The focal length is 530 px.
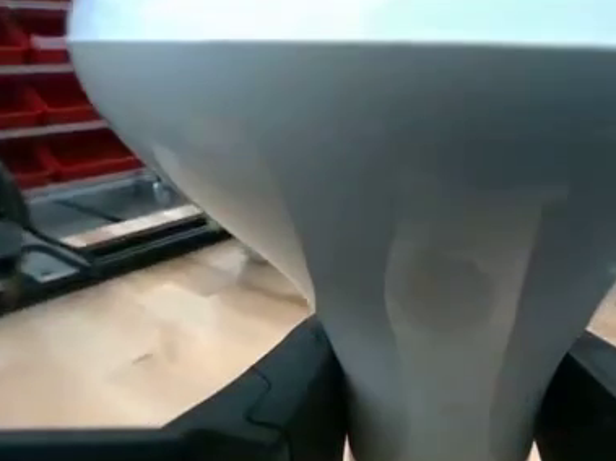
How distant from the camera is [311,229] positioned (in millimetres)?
61

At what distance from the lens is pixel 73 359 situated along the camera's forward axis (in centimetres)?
42.9

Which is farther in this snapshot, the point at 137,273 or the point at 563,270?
the point at 137,273

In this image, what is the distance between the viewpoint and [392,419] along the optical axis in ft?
0.271

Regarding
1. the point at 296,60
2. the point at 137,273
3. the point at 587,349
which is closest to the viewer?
the point at 296,60

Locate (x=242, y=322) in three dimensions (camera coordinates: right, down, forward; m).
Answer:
(-0.054, 0.080, 0.466)

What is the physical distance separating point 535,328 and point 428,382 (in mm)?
18

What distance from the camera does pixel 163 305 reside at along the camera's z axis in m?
0.507

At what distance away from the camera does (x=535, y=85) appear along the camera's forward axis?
44 mm

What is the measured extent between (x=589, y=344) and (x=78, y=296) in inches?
20.92

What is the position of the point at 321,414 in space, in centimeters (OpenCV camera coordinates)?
(0.2, 2.5, 7.2)

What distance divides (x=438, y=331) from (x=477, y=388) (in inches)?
0.54

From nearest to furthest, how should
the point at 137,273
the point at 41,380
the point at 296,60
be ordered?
the point at 296,60
the point at 41,380
the point at 137,273

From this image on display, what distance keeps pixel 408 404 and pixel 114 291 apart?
0.505 m

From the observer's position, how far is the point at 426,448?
0.277ft

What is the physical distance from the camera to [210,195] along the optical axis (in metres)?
0.065

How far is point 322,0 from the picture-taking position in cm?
4.9

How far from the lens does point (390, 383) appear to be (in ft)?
0.252

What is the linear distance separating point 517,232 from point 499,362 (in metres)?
0.024

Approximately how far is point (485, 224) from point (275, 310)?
1.430ft

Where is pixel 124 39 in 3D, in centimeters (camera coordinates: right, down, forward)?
(-1.9, -2.0, 5.8)

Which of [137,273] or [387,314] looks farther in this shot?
[137,273]
